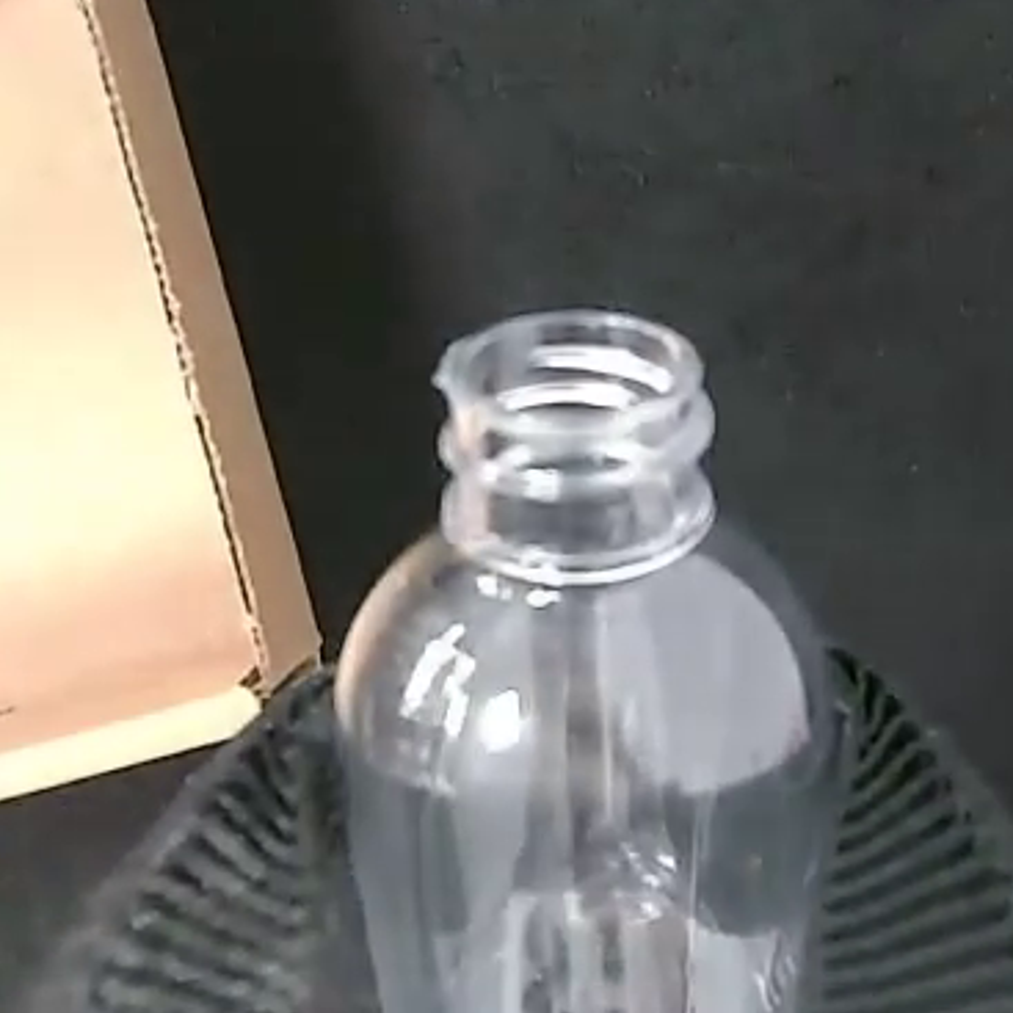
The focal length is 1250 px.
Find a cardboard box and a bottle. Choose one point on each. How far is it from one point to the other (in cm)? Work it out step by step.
Cardboard box: at (34, 586), depth ≈ 21.5 cm
Bottle: at (586, 707), depth ≈ 11.0 cm
Offset in the image plane ≈ 9.9 cm
Depth offset = 21.5 - 11.0 = 10.5 cm
Straight-line distance = √(offset in the image plane² + depth offset²) = √(9.9² + 10.5²) = 14.4 cm
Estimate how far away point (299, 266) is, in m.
0.219
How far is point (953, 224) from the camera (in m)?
0.227
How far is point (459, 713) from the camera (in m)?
0.112
